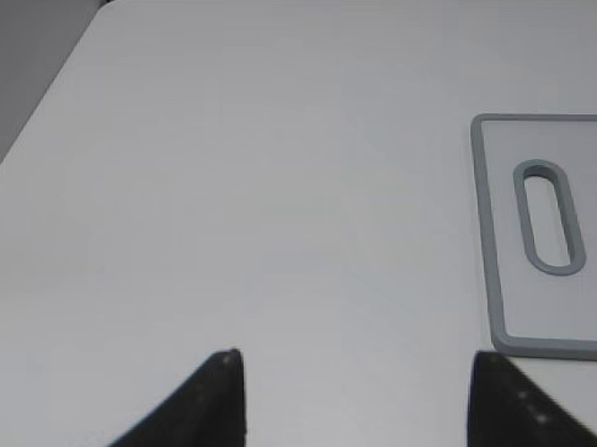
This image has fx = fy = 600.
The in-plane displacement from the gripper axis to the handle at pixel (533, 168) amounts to 14 cm to the right and 4 cm down.
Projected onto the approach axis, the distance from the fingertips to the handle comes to 36 cm.
